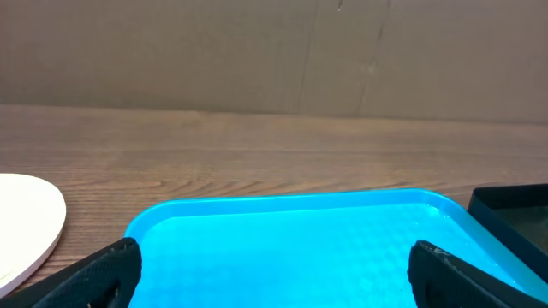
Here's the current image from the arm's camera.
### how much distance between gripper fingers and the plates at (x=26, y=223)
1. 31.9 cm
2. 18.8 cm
1

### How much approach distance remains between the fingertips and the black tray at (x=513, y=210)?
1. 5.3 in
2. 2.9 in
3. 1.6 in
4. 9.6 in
4

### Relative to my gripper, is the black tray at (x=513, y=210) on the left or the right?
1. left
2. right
2

